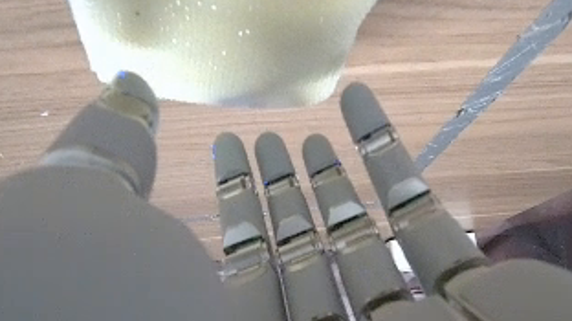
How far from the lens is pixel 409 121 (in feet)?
0.882

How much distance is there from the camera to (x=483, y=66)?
22.0cm

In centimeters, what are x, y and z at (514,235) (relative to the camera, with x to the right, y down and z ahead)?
(39.3, 12.1, 68.9)

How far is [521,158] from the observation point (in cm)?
35.1

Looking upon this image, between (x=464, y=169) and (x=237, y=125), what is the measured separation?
22.0cm

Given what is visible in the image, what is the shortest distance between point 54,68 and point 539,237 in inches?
29.50

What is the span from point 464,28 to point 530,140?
0.168 m

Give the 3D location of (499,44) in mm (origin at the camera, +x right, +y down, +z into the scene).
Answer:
(101, -48, 204)

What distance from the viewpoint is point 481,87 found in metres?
0.236

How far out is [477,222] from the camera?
1.919 ft

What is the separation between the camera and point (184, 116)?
0.774 feet

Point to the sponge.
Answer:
[215, 21]

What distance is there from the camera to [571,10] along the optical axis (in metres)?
0.186

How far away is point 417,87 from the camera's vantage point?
23.0cm

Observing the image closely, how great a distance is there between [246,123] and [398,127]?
100 millimetres
